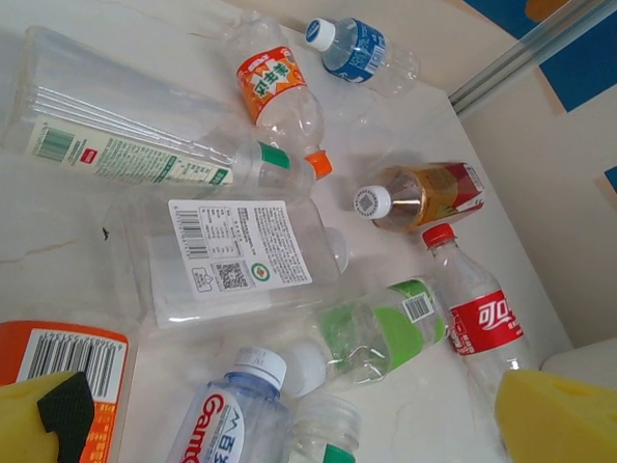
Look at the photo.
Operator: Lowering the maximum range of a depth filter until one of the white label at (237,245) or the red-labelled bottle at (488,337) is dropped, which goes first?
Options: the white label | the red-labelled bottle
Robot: the red-labelled bottle
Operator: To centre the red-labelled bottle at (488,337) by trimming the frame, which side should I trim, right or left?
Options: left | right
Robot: left
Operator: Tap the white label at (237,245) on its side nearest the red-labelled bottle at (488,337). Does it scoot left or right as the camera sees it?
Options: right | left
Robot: left
